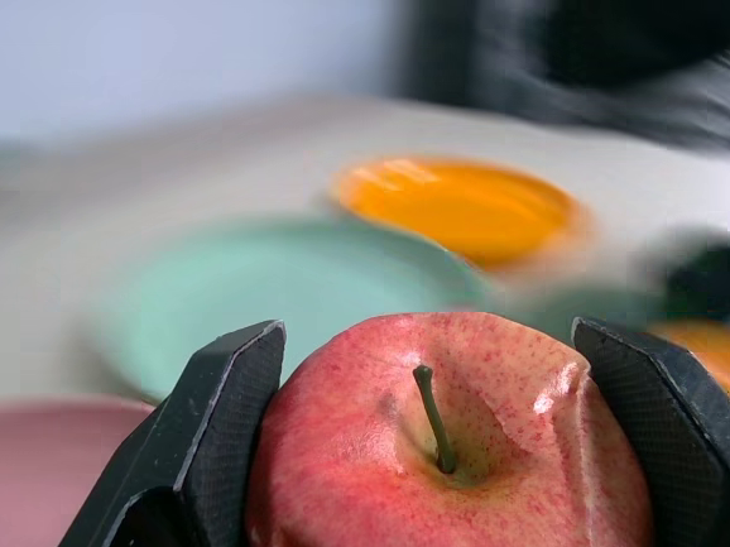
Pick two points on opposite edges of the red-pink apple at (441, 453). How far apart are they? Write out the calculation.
Physical span: about 5.5 cm
Edges: (257, 453), (633, 453)
Apparent span = 633 - 257 = 376 px
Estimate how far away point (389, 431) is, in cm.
7.6
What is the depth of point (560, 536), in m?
0.060
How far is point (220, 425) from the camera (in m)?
0.065
